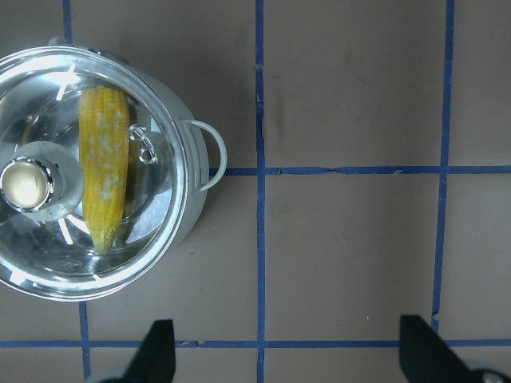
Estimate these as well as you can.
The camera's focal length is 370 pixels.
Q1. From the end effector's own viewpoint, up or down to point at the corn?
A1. up

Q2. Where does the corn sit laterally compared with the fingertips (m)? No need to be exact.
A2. 0.17m to the left

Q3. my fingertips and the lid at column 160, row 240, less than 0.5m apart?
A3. yes

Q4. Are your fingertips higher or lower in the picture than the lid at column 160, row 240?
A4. lower

